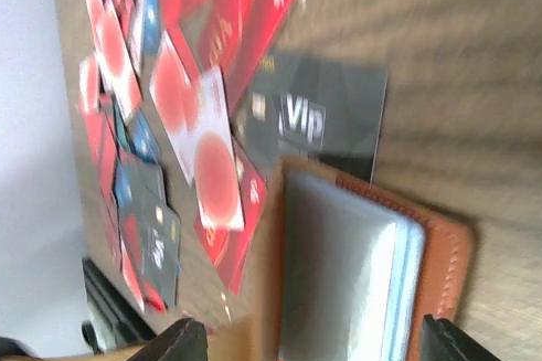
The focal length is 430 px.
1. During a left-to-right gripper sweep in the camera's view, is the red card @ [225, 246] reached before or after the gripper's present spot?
before
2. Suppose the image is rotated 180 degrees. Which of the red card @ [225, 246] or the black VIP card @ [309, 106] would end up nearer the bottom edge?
the black VIP card
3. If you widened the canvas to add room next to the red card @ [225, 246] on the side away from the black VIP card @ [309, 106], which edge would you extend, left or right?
left
